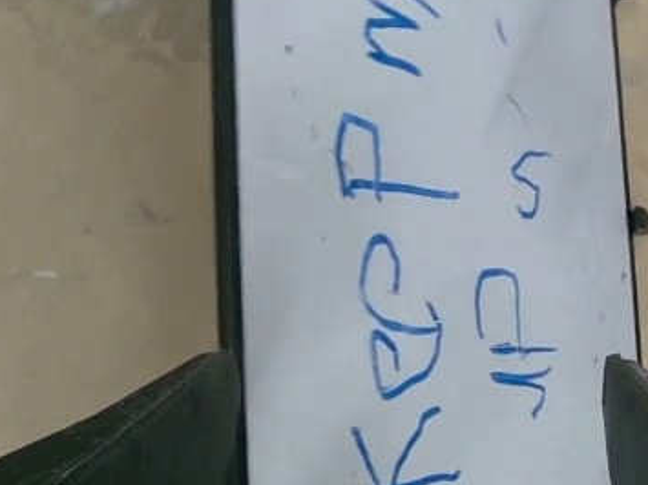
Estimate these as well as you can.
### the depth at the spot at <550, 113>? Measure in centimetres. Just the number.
37.2

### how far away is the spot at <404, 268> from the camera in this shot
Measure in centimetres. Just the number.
27.6

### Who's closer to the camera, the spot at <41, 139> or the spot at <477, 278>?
spot at <477, 278>

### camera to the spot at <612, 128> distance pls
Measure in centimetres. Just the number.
43.1

